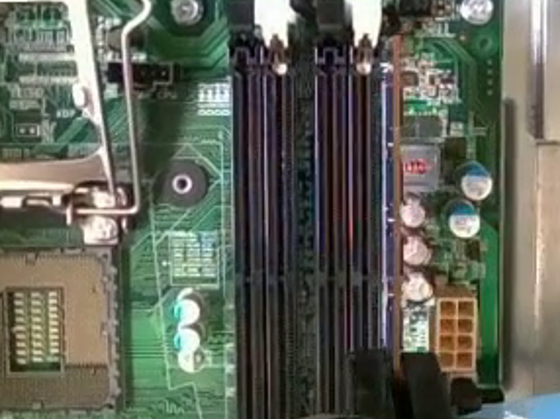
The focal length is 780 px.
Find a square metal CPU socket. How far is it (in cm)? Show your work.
Position in the image: (34, 312)
Edge pixels: (37, 251), (37, 408)
Apparent span = 408 - 251 = 157 px
Real span ≈ 4.0 cm
Depth = focal length * real span / apparent span = 780 * 4.0 / 157 = 19.9 cm
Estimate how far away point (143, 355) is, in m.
0.198
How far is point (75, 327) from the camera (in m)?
0.195
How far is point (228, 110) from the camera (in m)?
0.194
